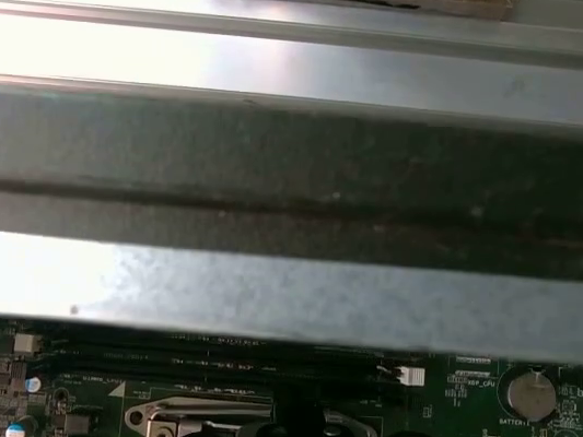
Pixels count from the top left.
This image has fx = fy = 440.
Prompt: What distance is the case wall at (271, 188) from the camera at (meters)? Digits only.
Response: 0.035

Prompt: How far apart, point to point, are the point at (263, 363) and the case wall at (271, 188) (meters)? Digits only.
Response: 0.154

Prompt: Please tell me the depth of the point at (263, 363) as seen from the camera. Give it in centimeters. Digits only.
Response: 17.6

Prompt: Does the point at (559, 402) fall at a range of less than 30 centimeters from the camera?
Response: yep

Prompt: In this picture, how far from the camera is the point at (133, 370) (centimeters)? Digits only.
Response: 17.2

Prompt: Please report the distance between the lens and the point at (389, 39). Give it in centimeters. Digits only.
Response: 22.9

